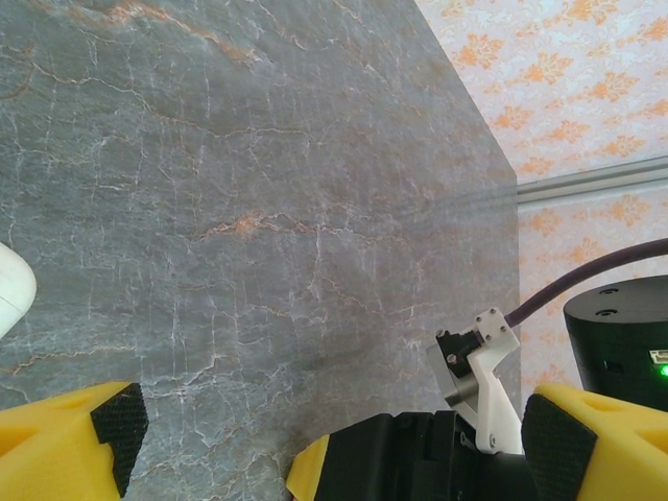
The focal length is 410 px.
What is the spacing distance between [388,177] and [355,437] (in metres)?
0.225

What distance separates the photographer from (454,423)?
0.184 metres

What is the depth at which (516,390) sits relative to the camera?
59.4cm

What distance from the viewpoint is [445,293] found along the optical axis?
43.1cm

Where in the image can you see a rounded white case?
(8, 287)

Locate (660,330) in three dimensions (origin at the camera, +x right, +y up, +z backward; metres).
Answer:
(0.101, -0.024, -0.124)

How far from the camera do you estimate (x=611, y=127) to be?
59.9 centimetres

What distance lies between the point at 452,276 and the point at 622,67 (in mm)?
344

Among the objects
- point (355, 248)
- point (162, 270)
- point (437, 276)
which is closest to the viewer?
point (162, 270)

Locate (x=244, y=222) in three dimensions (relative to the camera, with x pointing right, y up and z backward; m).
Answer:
(-0.047, 0.016, -0.227)

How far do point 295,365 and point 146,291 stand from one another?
103 mm

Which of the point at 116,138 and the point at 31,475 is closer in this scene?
the point at 31,475

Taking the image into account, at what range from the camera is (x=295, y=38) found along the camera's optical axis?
280mm

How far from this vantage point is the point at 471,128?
0.559 meters

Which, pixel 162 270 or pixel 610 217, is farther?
pixel 610 217

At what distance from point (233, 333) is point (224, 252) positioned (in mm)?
42

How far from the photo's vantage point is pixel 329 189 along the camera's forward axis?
29.2cm

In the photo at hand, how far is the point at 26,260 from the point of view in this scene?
14.6 cm
